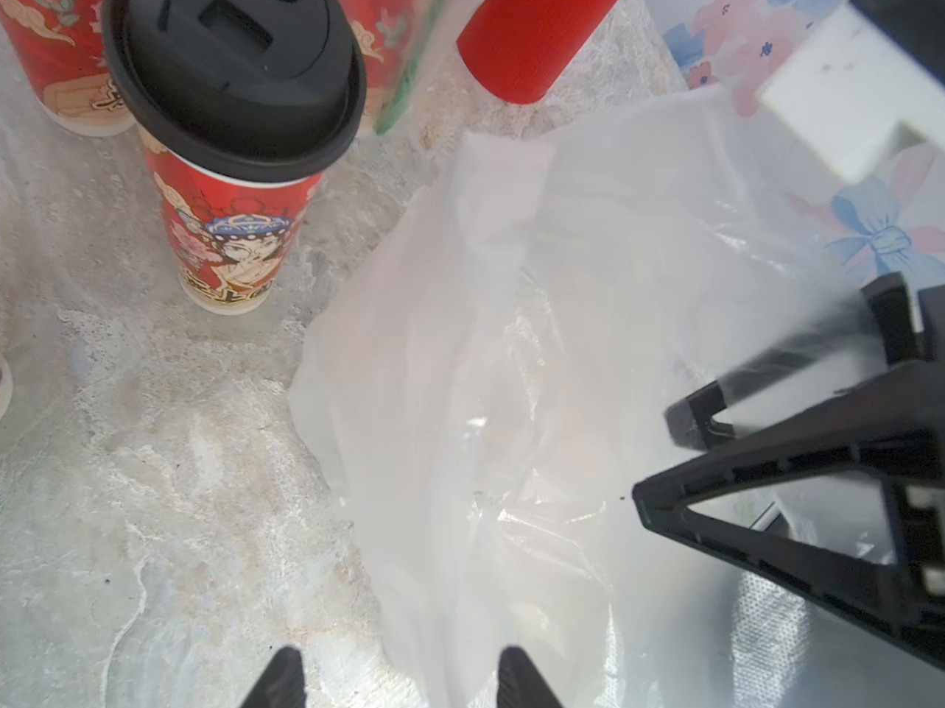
[INFO] axial distance tip to the black domed lid: 12.1 cm
[INFO] the black domed lid left-right relation to gripper: left
[INFO] Up/down (gripper camera) from the gripper axis to the black domed lid: up
